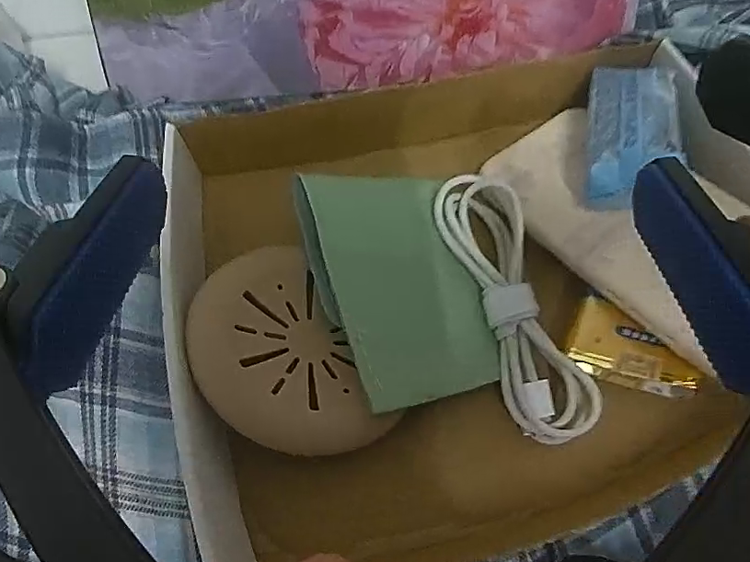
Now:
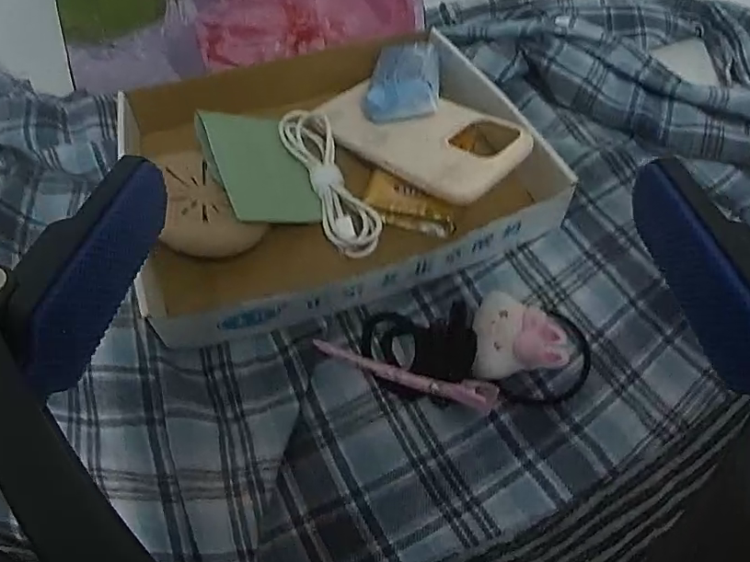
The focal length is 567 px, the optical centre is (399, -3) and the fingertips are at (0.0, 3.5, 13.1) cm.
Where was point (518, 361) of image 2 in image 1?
out of view
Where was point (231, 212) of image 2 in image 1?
[354, 377]
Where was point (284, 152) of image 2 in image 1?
[443, 251]
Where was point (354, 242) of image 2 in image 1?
[552, 423]
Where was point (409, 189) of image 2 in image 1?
[641, 335]
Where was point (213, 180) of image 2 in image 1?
[322, 311]
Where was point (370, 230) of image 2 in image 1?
[580, 406]
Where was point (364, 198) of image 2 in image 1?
[569, 343]
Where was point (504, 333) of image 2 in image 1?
out of view
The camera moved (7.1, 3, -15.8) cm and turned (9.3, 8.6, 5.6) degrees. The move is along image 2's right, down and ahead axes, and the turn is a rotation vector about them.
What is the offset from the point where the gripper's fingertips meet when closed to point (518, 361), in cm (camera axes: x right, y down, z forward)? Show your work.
Same point in image 1: out of view, so can't triangulate
Depth by eye: about 21.5 cm
Right of the camera: about 5.4 cm
Down from the camera: about 16.6 cm
From the fingertips = (right, down, depth) - fingertips = (5.4, 16.6, 21.5) - (0.0, 3.5, 13.1) = (5.4, 13.1, 8.4) cm
Would closing now pinch that exact spot? no
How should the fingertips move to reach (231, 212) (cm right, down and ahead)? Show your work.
Same point in image 1: (354, 377)
Lens distortion: too large to triangulate
Depth by eye: about 28.8 cm
Right of the camera: about -9.3 cm
Down from the camera: about 11.9 cm
From the fingertips = (right, down, depth) - fingertips = (-9.3, 11.9, 28.8) - (0.0, 3.5, 13.1) = (-9.3, 8.4, 15.7) cm
Would closing now pinch that exact spot? no
